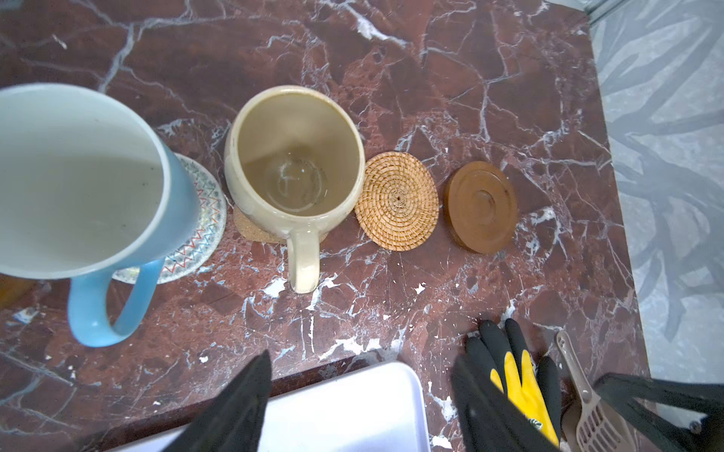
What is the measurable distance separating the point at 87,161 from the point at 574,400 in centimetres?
56.4

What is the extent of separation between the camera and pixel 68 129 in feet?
0.438

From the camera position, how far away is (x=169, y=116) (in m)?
0.228

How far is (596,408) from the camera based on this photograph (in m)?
0.337

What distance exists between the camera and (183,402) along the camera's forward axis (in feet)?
0.691

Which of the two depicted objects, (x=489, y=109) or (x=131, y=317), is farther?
(x=489, y=109)

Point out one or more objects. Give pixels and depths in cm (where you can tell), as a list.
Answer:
- whitish woven coaster (207, 219): 22.4 cm
- amber disc coaster (482, 207): 32.4 cm
- beige cup (293, 168): 24.9 cm
- light blue cup (78, 176)

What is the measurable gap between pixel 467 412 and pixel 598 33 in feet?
2.383

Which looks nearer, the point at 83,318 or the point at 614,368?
the point at 83,318

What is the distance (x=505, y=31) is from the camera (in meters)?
0.380

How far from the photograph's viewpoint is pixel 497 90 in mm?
363

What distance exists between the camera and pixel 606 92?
496 mm

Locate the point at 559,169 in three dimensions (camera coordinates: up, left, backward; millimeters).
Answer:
(80, -305, -389)

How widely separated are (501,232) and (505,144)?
12.2 cm

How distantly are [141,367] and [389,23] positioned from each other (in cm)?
41.6

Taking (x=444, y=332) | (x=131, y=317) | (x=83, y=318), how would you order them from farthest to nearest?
(x=444, y=332), (x=131, y=317), (x=83, y=318)

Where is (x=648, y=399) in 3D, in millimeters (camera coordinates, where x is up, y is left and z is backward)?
(-86, -153, -135)

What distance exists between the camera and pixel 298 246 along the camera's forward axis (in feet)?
0.568
